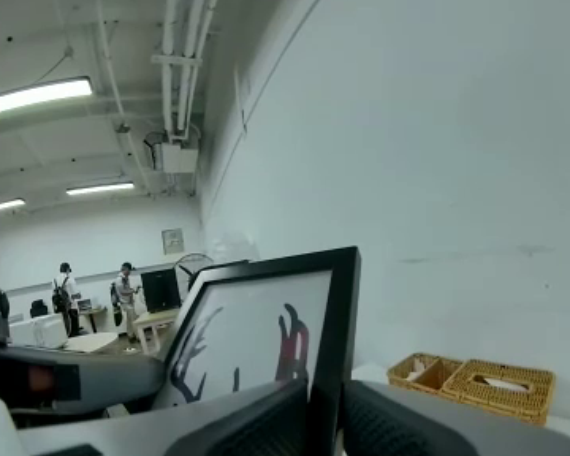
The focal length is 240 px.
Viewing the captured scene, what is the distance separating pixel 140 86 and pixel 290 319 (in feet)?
12.175

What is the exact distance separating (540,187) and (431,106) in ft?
0.942

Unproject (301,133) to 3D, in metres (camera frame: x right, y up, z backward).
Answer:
(0.061, 0.395, -0.988)

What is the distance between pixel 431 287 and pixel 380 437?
0.509 m

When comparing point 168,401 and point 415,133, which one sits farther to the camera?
point 415,133

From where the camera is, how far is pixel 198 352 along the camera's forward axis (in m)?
0.146

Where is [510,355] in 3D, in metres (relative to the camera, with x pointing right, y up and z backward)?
(0.415, -0.233, -0.286)

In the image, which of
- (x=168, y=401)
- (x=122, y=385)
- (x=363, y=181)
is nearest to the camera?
(x=122, y=385)

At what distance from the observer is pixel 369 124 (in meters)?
0.626

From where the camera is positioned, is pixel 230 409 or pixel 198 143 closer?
pixel 230 409

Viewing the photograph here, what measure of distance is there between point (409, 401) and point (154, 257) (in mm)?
5402

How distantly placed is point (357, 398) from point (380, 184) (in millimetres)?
602

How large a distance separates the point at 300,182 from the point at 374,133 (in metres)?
0.459

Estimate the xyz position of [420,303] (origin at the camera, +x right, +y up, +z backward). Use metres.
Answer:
(0.322, -0.178, -0.497)

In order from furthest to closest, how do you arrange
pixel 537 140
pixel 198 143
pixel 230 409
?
pixel 198 143 > pixel 537 140 > pixel 230 409

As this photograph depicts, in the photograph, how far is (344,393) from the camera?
3.54 inches

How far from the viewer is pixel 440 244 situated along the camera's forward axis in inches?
17.57

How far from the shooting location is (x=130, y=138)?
3206 mm

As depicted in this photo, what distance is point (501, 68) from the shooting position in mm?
291

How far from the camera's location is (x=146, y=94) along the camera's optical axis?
280.6 cm

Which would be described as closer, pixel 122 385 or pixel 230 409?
pixel 230 409

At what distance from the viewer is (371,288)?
0.658m

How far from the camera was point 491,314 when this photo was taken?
1.094 feet
